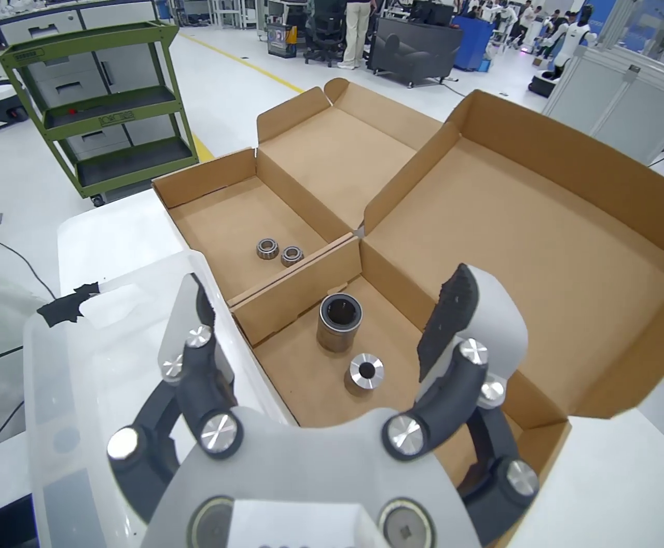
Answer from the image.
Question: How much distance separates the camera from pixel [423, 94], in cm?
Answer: 293.9 centimetres

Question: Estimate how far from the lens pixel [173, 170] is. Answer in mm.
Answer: 1420 millimetres

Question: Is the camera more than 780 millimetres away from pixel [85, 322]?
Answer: no

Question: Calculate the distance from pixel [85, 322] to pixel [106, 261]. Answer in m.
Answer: 0.121 metres

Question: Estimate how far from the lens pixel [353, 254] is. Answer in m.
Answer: 0.370 metres

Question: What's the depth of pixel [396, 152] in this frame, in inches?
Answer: 17.7 inches

